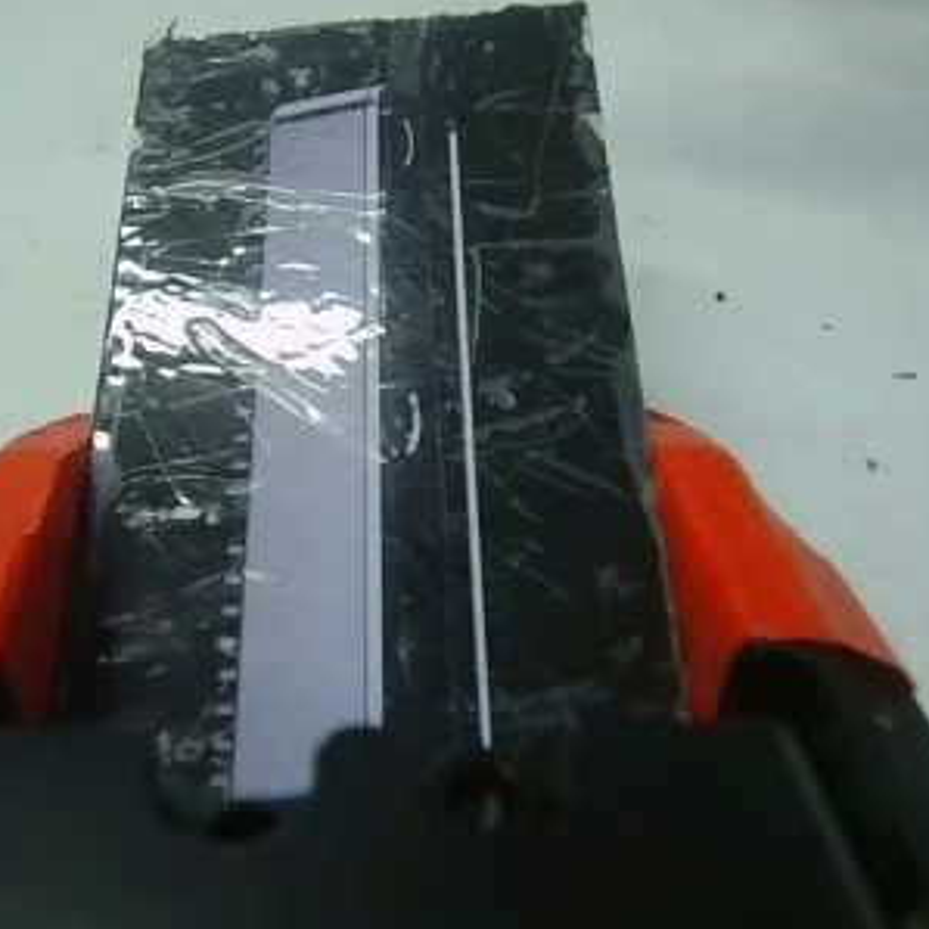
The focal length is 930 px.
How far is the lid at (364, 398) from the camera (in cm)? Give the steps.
True size ~ 6.4 cm
Endpoints: (96, 438), (631, 360)
Size in the image = sqrt((631 - 96)**2 + (438 - 360)**2) = 541 px
Distance = focal length * true size / size in the image = 930 * 6.4 / 541 = 11.0 cm
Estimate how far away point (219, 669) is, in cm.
9.7
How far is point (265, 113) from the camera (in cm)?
13.1
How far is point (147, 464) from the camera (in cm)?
10.9
